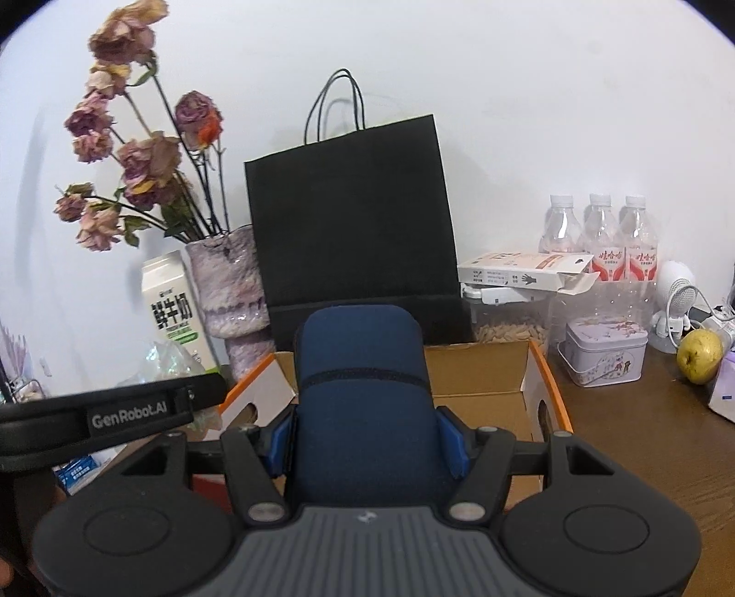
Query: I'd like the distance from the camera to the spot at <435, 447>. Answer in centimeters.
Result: 10.8 cm
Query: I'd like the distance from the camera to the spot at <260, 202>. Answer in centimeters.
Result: 39.7 cm
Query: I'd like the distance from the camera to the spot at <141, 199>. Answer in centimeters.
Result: 32.8 cm
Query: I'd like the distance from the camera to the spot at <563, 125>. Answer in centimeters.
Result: 35.5 cm
